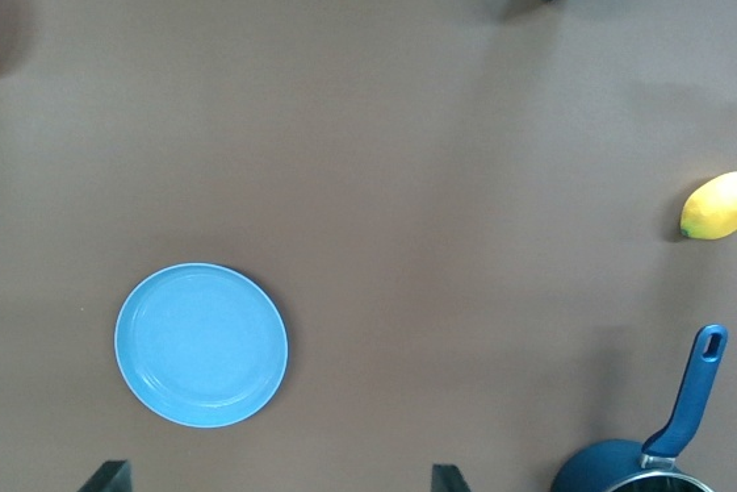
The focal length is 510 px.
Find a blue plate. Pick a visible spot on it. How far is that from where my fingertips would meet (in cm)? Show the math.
Where the fingertips would meet: at (286, 476), depth ≈ 16.4 cm
Blue plate: at (201, 338), depth ≈ 60.0 cm
Ahead = object depth − fingertip depth = 60.0 − 16.4 = 43.6 cm
Right of the fingertips ≈ -12.9 cm
Down from the fingertips ≈ -0.4 cm
Total distance = √(ahead² + right² + down²) = √(43.6² + (-12.9)² + (-0.4)²) = 45.5 cm
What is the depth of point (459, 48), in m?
0.537
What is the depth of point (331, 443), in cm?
63.4
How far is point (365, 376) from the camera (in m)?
0.615
